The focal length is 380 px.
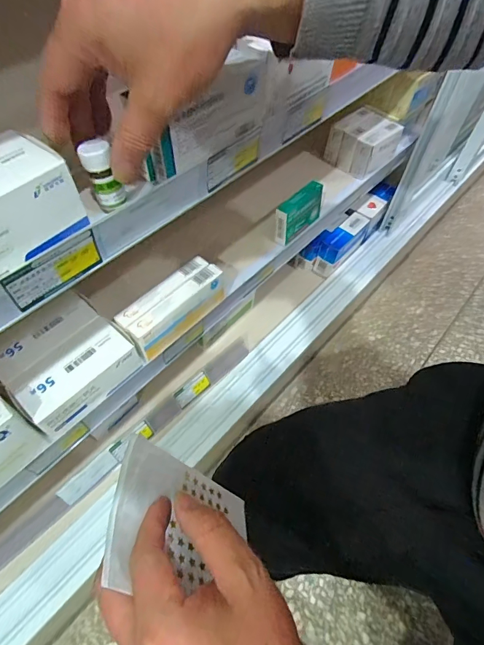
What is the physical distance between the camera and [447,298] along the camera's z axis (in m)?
0.967

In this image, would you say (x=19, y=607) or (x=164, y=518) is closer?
(x=164, y=518)

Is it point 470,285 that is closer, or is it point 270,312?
point 270,312

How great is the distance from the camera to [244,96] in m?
0.316

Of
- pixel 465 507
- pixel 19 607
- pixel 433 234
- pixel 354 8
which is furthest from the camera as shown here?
pixel 433 234

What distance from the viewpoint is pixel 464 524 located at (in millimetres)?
338

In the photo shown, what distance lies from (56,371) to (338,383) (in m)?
0.596

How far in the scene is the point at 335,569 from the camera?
0.395m

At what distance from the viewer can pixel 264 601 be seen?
202 mm

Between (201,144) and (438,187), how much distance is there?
0.974 m

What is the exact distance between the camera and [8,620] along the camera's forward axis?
51.5 centimetres

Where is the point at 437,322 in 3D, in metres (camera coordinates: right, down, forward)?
(0.470, 0.001, 0.917)

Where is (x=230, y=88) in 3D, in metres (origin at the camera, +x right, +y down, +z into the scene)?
(-0.009, -0.182, 0.297)

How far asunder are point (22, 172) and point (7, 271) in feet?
0.205

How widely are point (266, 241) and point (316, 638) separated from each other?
23.95 inches

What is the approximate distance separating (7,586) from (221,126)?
0.656 metres

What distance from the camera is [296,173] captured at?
70.3cm

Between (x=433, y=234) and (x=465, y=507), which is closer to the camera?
(x=465, y=507)

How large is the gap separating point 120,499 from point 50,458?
222mm

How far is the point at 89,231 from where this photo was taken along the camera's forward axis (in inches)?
10.72

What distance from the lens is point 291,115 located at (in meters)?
0.378

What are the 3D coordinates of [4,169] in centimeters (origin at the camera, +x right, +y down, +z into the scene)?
(-14.6, -9.4, 23.4)

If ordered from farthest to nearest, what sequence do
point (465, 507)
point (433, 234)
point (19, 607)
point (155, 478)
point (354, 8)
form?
point (433, 234), point (19, 607), point (465, 507), point (155, 478), point (354, 8)
